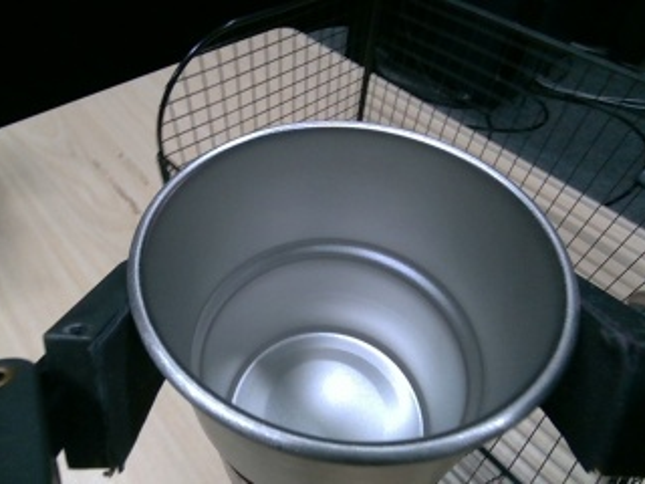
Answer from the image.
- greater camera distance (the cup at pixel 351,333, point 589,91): point 589,91
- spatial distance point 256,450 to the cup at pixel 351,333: 0.077m
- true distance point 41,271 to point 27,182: 0.112m
